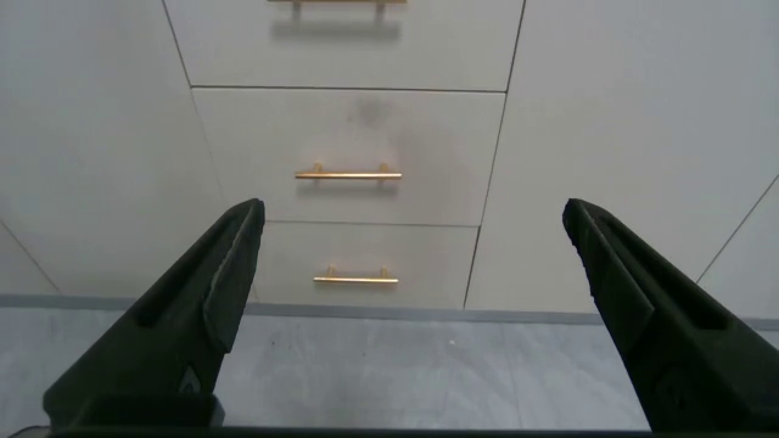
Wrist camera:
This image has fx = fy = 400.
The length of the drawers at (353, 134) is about 15.2 inches.
